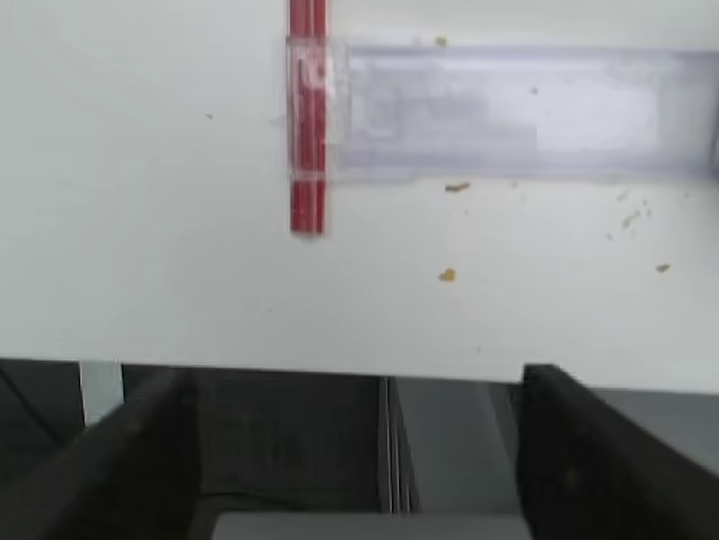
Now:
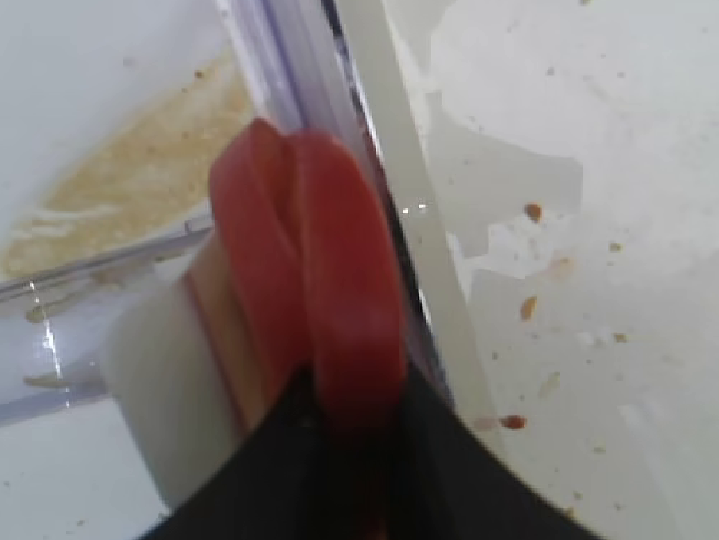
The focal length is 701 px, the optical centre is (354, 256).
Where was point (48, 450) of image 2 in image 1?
out of view
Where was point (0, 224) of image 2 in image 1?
out of view
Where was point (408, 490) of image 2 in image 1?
on the gripper
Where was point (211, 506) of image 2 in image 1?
on the gripper
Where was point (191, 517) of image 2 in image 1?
on the gripper
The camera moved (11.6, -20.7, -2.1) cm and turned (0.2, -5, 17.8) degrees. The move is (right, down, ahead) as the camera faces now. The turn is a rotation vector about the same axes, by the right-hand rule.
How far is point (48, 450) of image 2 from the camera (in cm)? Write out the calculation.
In image 1: out of view, so can't triangulate
Depth by eye: about 18.5 cm
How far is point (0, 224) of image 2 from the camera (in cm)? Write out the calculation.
In image 1: out of view, so can't triangulate
Depth by eye: about 16.4 cm
